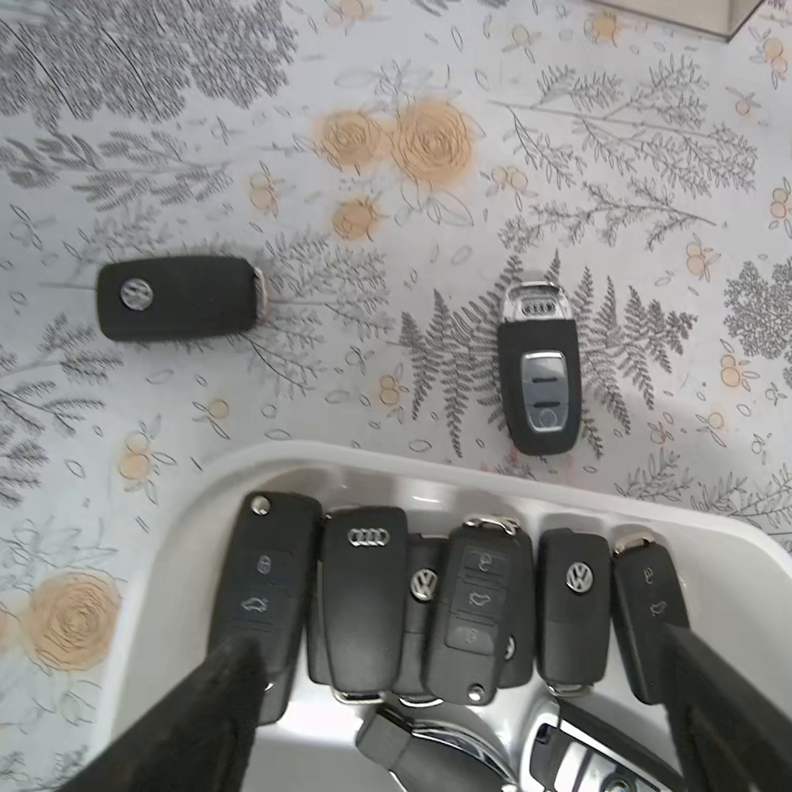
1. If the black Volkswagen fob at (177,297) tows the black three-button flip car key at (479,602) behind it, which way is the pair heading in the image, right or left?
left
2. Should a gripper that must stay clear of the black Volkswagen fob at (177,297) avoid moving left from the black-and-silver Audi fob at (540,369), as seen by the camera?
yes
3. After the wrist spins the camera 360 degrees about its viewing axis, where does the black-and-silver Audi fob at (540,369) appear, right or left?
right
